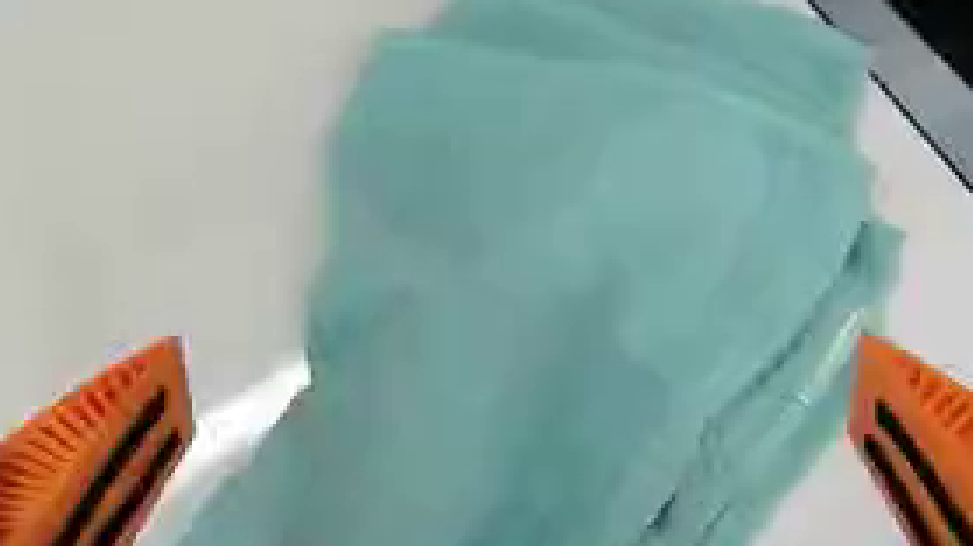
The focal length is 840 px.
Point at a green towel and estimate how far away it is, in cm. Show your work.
Position in the image: (607, 271)
Edge pixels: (308, 328), (757, 524)
Apparent size = sqrt((757 - 308)^2 + (524 - 328)^2) = 490 px
True size ≈ 14.8 cm
Depth = focal length * true size / apparent size = 840 * 14.8 / 490 = 25.4 cm
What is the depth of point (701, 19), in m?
0.297
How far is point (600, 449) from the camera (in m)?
0.235
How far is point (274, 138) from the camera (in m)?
0.292
